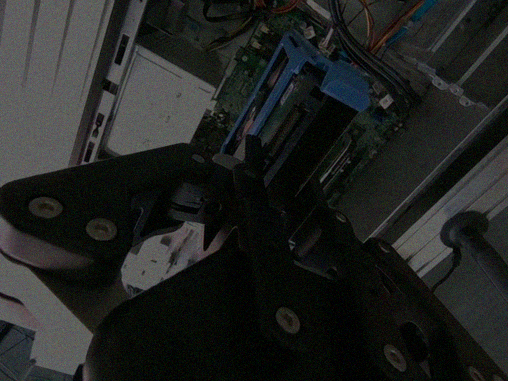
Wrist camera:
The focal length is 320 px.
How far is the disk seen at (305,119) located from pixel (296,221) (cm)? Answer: I'd say 4.3 cm.
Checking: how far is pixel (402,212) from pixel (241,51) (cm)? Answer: Roughly 28.1 cm in a straight line.
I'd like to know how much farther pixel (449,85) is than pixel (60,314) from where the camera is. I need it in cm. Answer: 22.1 cm behind.
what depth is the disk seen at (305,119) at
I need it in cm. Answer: Its depth is about 12.9 cm.
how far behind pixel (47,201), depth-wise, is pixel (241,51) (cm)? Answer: Pixel (241,51) is 34.2 cm farther back.
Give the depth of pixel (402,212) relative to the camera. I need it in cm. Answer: Its depth is about 34.7 cm.
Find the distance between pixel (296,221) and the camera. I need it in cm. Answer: The camera is 13.6 cm from pixel (296,221).
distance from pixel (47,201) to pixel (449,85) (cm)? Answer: Roughly 32.7 cm.
